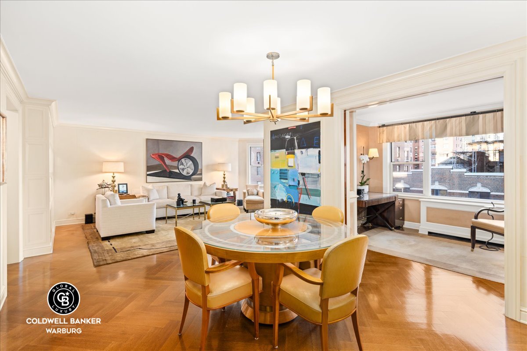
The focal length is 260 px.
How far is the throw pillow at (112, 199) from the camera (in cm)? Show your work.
Opposite edges: (104, 196), (118, 196)
Physical size ~ 27.2 cm
Size in the image = 118 - 104 = 14 px
Depth = focal length * physical size / size in the image = 260 * 27.2 / 14 = 505.1 cm
